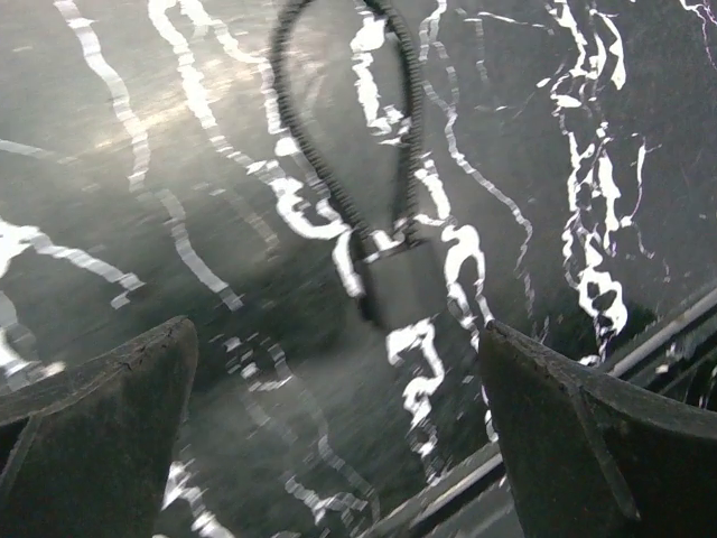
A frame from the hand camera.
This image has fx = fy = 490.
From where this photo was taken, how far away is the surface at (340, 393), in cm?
22 centimeters.
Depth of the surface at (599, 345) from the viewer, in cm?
26 centimeters.
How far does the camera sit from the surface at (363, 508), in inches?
9 inches.
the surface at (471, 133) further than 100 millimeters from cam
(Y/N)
Y.
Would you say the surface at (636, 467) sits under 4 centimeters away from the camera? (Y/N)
N.
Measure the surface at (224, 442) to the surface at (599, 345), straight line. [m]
0.20 meters.
